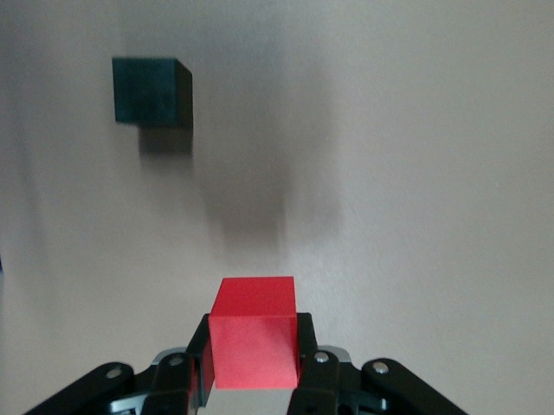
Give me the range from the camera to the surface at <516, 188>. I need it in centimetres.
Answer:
21.8 cm
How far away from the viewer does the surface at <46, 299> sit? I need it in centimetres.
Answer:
23.2 cm
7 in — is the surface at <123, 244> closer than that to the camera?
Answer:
no
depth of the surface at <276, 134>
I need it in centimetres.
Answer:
21.3 cm
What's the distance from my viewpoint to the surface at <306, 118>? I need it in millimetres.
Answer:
211 mm
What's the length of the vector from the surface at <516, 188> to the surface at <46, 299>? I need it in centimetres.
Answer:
32.8 cm
